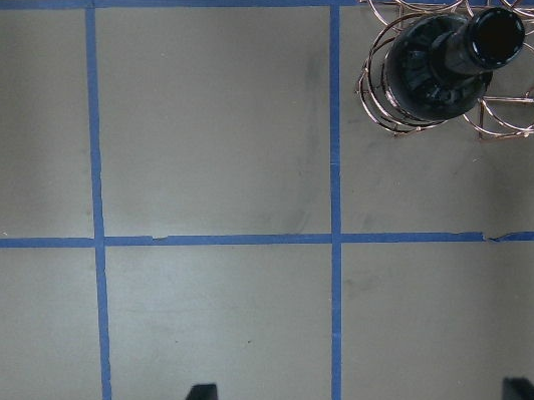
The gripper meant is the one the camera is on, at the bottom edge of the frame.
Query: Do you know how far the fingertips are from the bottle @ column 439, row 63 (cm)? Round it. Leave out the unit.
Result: 20
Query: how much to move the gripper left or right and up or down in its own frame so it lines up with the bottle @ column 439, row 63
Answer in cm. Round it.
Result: 6 to the right, 14 up
